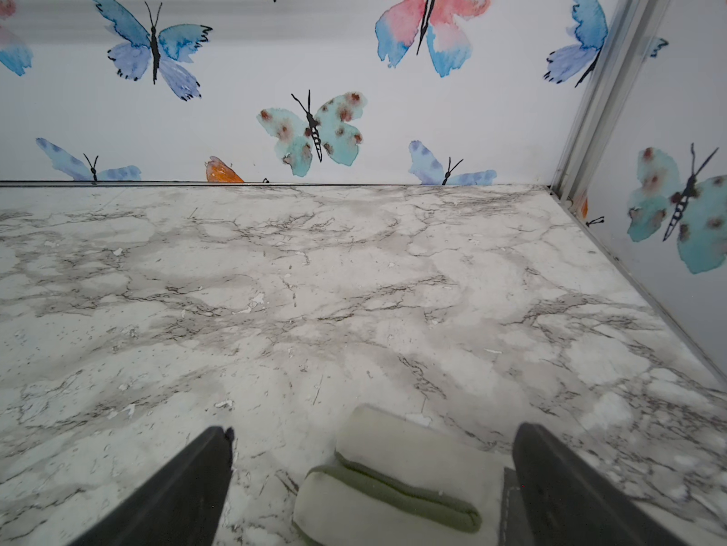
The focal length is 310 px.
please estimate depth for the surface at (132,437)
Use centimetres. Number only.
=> 18.5
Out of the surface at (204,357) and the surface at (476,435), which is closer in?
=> surface at (476,435)
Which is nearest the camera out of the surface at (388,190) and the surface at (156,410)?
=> surface at (156,410)
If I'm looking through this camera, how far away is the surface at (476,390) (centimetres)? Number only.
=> 20.5
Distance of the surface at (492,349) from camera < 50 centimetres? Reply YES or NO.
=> YES
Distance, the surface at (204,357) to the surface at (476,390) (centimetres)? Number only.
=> 19.4
